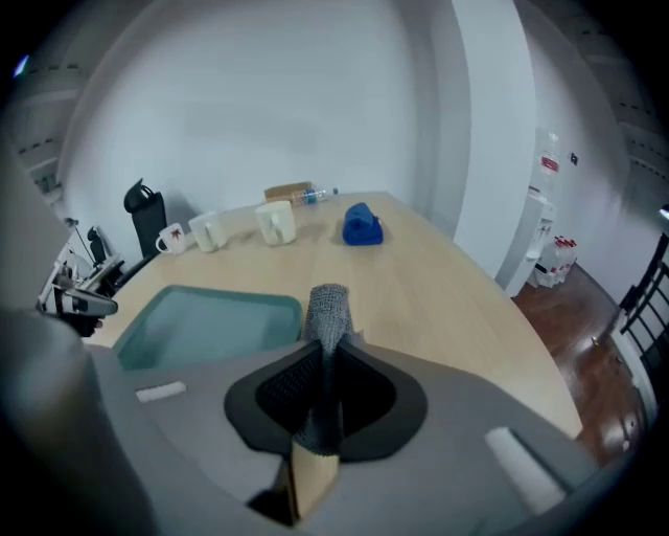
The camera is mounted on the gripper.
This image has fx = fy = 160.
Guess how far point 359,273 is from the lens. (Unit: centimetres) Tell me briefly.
Roughly 25.1 centimetres.

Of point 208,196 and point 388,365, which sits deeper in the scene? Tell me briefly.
Farther: point 208,196

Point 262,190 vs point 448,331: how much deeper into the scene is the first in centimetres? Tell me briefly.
Looks like 67.8 centimetres.

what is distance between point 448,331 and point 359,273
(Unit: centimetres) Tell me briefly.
Roughly 15.1 centimetres in a straight line.

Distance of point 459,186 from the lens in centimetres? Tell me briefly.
59.2 centimetres or so.

